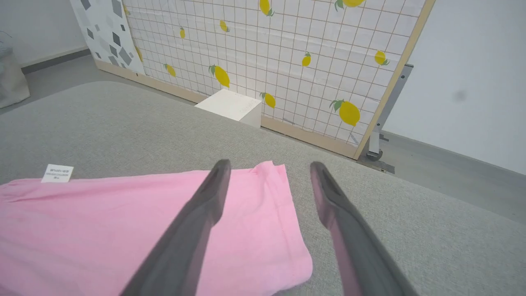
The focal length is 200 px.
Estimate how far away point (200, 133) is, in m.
0.365
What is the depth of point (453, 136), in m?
0.800
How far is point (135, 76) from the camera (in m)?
1.286
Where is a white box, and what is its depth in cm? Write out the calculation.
Location: (230, 108)
Edges: (208, 97), (261, 114)
Size in the image = sqrt((261 - 208)^2 + (114 - 97)^2) = 56 px
Actual size: about 25.1 cm
Depth = focal length * actual size / size in the image = 200 * 25.1 / 56 = 89.6 cm
